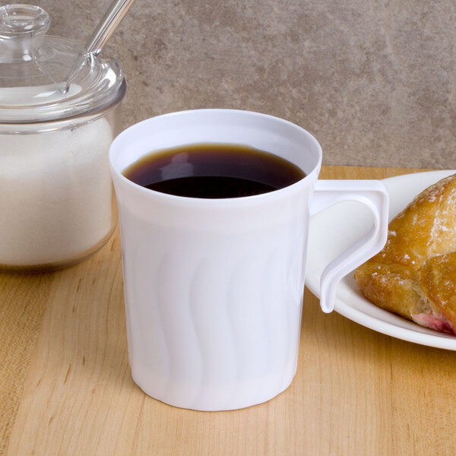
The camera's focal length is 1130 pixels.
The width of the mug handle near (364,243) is 30 mm.
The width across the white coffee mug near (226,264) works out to 83 mm.
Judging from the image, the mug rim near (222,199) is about 76 mm long.
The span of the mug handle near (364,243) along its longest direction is 50 mm.
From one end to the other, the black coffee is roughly 71 mm.
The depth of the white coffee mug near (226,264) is 412 mm.
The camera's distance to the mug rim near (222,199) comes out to 395 mm.
